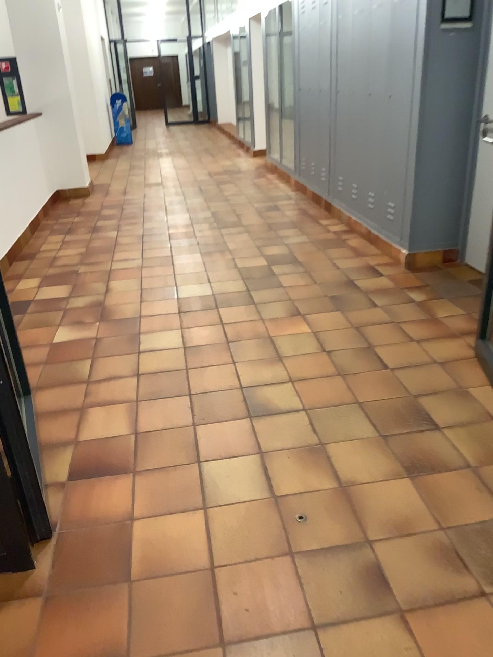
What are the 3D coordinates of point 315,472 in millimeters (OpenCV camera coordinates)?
(261, 559, 2029)

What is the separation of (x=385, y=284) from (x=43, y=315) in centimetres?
226

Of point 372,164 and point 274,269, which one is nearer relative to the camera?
point 274,269

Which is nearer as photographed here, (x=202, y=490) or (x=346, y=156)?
(x=202, y=490)

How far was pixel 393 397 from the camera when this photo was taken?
8.09 ft

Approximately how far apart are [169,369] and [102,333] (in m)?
0.65

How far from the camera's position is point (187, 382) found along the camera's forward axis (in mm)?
2662

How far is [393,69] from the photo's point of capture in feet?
12.8

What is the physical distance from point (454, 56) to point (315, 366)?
2.31 meters

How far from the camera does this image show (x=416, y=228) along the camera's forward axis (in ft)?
12.8

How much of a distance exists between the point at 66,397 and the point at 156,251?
7.39 ft

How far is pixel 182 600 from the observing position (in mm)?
1567

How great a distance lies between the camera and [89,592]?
160 cm

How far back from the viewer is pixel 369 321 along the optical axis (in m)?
3.22

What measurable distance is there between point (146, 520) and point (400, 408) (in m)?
1.18

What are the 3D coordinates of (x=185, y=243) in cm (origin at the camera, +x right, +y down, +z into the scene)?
(-53, -68, 480)

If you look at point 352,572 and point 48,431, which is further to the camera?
point 48,431

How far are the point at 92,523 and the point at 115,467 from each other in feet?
0.95

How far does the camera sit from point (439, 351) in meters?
2.83

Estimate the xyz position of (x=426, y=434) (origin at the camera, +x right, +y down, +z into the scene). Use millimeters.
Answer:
(728, 453, 2207)

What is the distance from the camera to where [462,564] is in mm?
1629

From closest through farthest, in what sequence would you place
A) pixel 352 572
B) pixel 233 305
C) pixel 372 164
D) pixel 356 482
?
pixel 352 572
pixel 356 482
pixel 233 305
pixel 372 164

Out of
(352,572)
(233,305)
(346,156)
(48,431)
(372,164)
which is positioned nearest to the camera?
(352,572)
